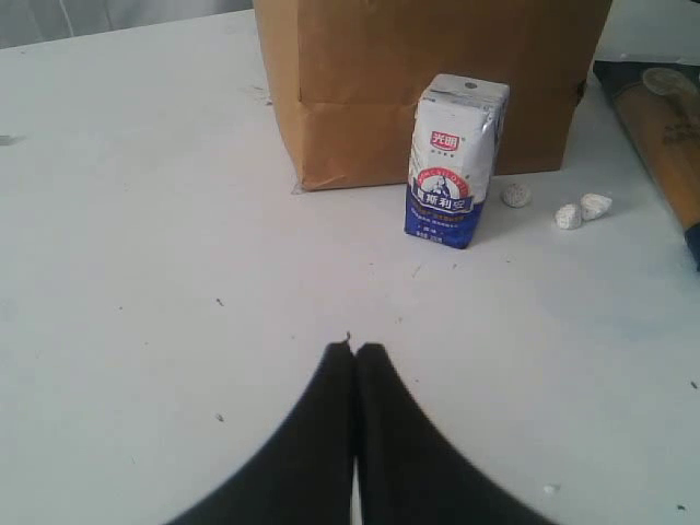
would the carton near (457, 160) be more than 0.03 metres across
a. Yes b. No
a. Yes
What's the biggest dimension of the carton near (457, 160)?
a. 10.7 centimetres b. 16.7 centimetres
a. 10.7 centimetres
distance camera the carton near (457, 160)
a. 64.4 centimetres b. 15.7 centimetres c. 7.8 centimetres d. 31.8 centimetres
d. 31.8 centimetres
